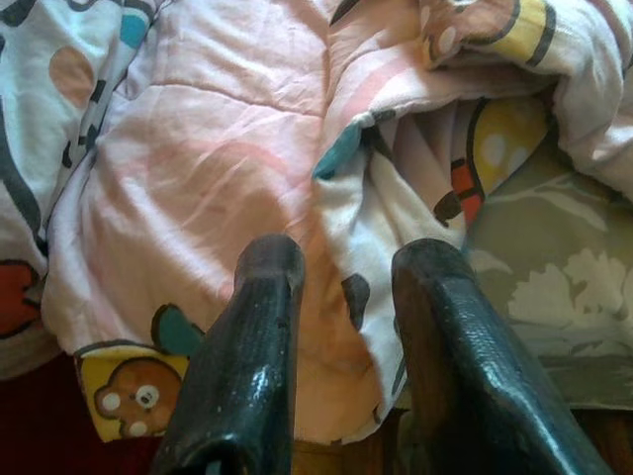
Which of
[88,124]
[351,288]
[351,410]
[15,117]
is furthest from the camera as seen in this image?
[88,124]

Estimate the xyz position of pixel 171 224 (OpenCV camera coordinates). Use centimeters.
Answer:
(-8.1, -0.7, 22.3)

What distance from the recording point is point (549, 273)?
220 millimetres

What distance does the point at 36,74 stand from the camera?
0.229m

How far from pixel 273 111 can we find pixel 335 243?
0.125 meters

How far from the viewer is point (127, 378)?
0.233m

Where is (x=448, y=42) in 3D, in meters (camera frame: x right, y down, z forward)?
(0.053, -0.077, 0.157)

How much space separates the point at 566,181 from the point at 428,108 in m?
0.104

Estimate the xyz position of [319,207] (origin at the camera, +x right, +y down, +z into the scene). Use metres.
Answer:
(0.002, -0.011, 0.148)

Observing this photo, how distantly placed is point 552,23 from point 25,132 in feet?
0.865

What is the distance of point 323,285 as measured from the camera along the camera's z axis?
19.7cm

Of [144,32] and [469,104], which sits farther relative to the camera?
[144,32]

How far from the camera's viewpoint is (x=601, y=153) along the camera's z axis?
7.55 inches

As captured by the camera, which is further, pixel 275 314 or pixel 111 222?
pixel 111 222

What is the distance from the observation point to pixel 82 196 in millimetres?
241

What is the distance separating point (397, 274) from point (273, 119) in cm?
16.1

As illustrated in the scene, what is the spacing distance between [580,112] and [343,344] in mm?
149

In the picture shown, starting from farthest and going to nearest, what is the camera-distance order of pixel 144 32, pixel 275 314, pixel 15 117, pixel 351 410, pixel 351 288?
pixel 144 32 → pixel 15 117 → pixel 351 410 → pixel 351 288 → pixel 275 314

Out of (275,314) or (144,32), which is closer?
(275,314)

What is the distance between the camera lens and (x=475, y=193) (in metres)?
0.197

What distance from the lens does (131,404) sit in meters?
0.235

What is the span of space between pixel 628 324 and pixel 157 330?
26.7 cm

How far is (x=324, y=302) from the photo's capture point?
0.648 feet
